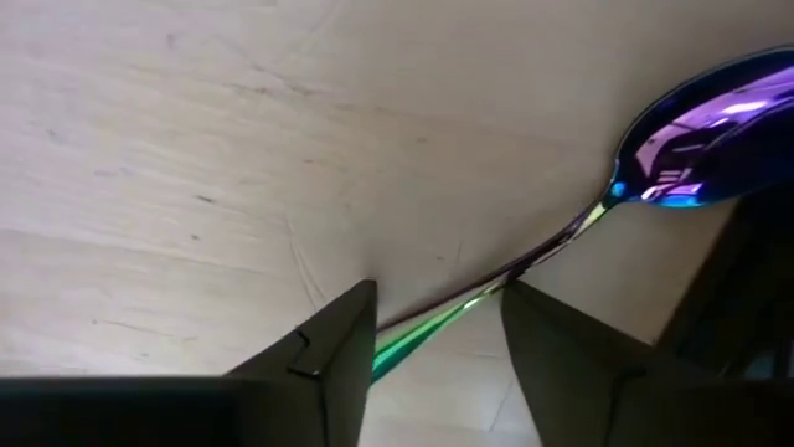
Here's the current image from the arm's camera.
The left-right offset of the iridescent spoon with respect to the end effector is 5 centimeters to the right.
